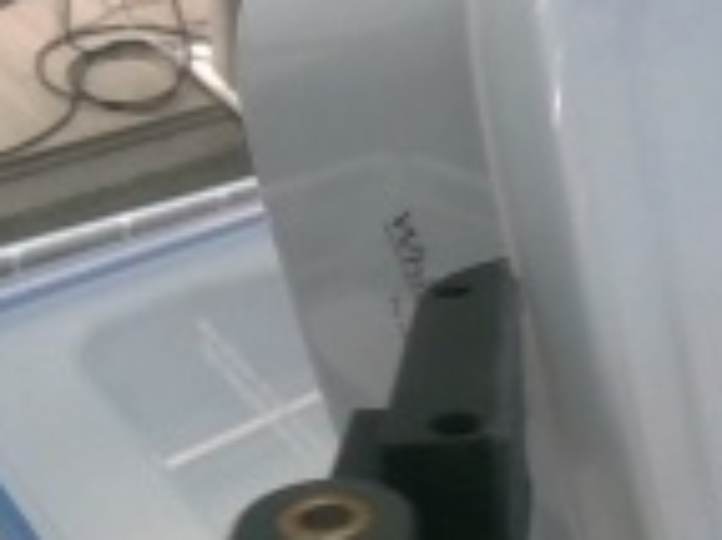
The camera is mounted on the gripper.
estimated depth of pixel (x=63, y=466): 7 in.
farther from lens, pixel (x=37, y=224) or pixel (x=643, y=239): Pixel (x=37, y=224).
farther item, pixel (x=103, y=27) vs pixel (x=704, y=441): Pixel (x=103, y=27).
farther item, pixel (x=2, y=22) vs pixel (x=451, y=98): Pixel (x=2, y=22).
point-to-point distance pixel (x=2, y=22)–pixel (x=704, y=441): 89 in.
